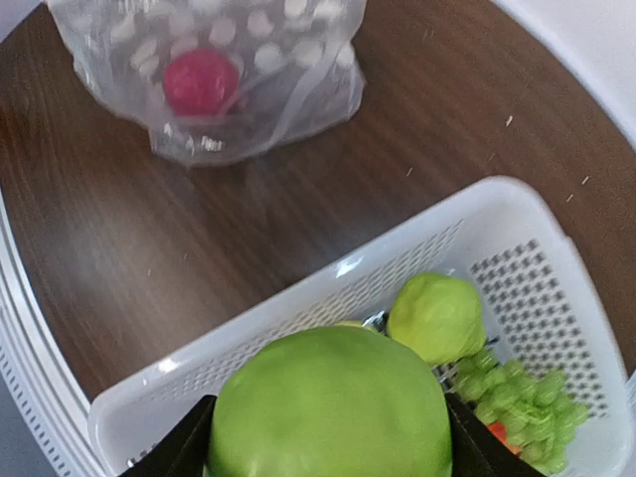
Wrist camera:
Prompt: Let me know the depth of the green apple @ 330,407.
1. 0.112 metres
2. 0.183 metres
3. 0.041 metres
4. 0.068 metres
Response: 4

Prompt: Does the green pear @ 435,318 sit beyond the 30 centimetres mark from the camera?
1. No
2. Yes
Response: 1

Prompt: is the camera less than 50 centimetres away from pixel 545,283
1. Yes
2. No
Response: 1

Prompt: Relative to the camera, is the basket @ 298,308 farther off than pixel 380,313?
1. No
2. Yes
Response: 1

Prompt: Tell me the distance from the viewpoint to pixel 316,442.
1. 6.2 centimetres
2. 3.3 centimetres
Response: 1

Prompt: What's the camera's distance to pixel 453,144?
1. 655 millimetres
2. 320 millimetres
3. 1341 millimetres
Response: 2

